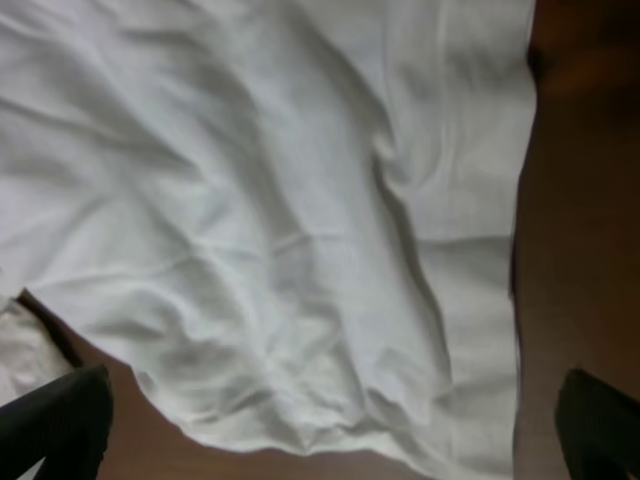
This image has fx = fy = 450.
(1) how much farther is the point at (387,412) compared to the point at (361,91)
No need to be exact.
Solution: 6 centimeters.
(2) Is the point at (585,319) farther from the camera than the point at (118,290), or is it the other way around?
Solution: The point at (118,290).
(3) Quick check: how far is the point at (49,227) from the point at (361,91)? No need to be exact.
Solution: 15 centimeters.
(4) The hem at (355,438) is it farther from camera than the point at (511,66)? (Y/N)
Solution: Y.
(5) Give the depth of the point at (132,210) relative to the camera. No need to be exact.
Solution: 18 centimeters.
